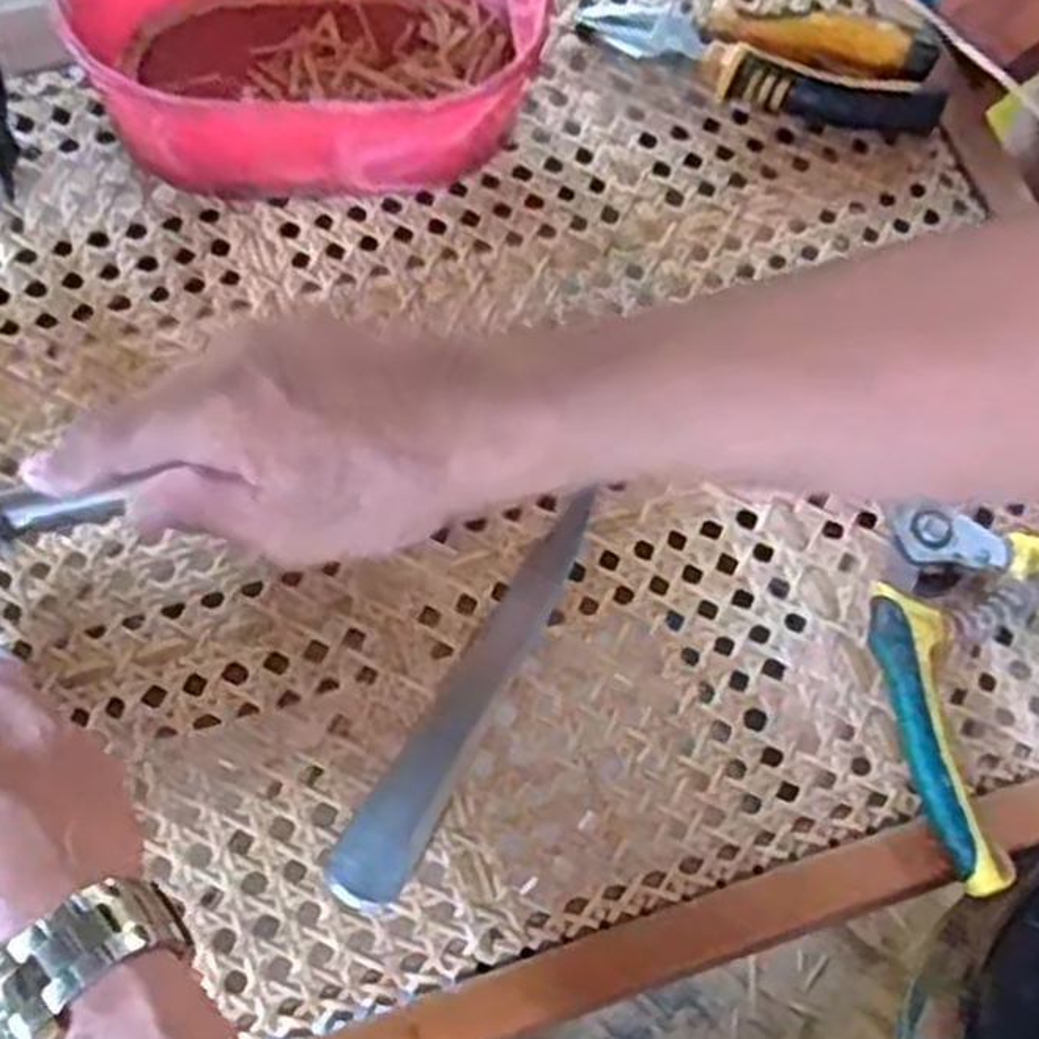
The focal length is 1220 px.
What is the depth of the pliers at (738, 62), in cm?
55.0
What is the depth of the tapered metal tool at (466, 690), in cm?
46.5
